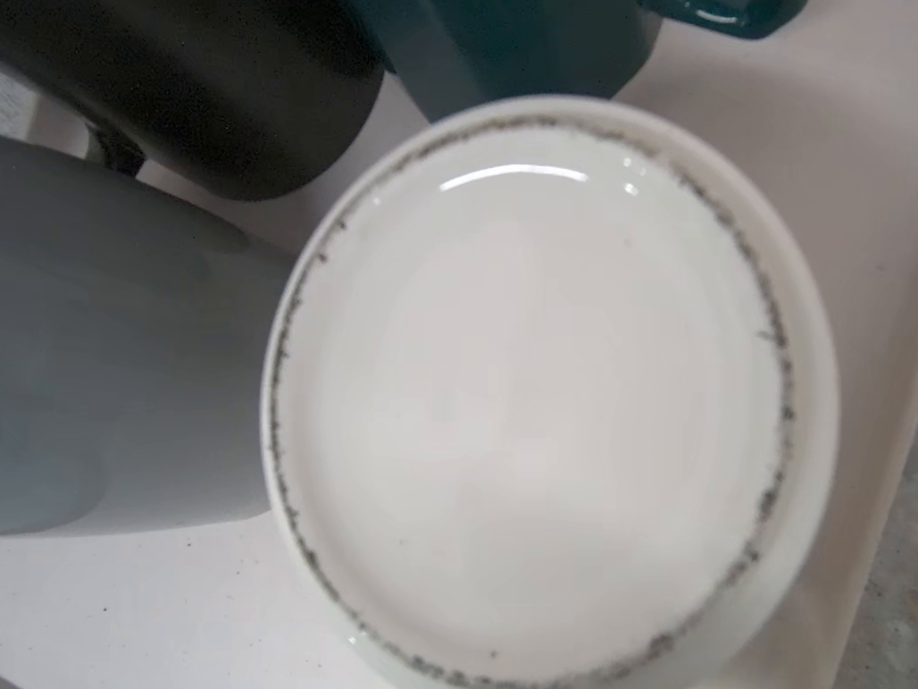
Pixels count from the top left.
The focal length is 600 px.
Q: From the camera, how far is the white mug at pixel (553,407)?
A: Around 7.6 cm
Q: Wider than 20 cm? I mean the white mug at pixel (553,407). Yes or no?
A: No
